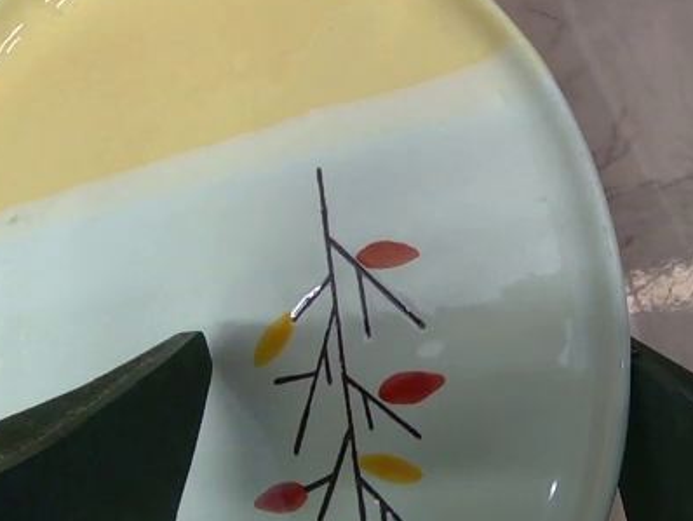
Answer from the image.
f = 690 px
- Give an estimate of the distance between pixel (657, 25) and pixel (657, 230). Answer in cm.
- It comes to 6.7cm.
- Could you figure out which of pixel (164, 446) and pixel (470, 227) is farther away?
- Pixel (470, 227) is deeper.
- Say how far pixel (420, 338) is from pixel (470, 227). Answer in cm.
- Around 2.8cm, point to point.
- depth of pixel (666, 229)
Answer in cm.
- Roughly 21.1cm.
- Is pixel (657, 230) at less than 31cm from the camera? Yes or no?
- yes
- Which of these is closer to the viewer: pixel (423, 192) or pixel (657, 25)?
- That would be pixel (423, 192).
